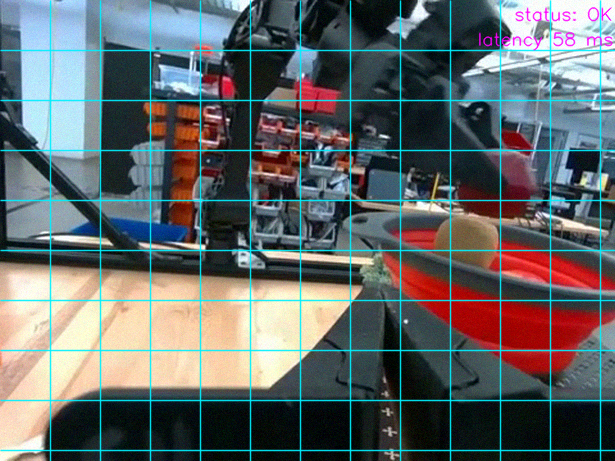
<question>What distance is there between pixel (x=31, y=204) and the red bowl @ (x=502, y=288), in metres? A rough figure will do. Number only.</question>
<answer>4.6</answer>
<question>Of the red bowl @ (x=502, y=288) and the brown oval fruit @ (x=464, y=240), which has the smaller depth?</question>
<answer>red bowl</answer>
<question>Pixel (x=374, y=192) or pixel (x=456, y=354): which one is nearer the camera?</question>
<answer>pixel (x=456, y=354)</answer>
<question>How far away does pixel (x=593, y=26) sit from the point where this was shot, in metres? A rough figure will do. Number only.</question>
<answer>4.3</answer>
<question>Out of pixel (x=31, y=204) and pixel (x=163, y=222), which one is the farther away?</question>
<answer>pixel (x=31, y=204)</answer>
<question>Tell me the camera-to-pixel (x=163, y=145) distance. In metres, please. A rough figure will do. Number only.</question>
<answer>2.8</answer>
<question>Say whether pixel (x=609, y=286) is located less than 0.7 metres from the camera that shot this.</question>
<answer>Yes</answer>
